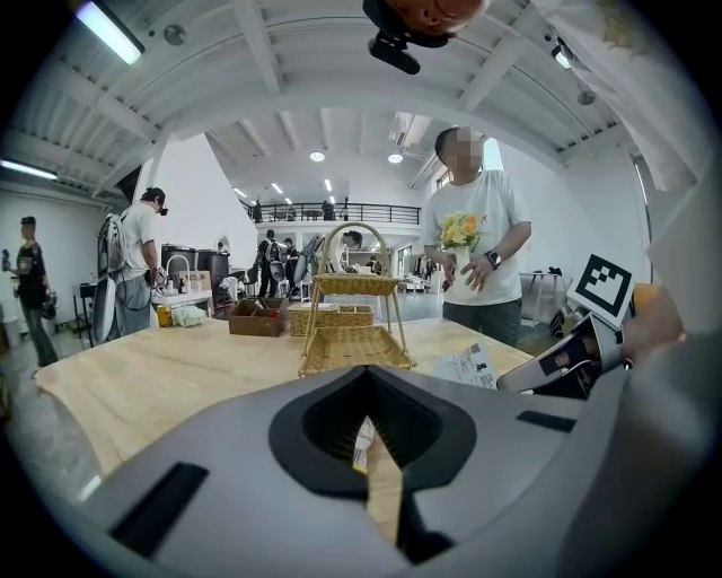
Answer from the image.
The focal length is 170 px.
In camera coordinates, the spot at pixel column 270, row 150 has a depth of 4.5 meters.
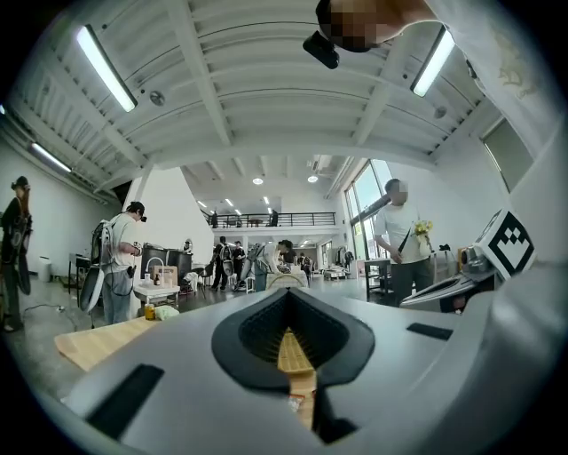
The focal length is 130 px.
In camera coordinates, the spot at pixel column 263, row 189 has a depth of 6.5 meters.
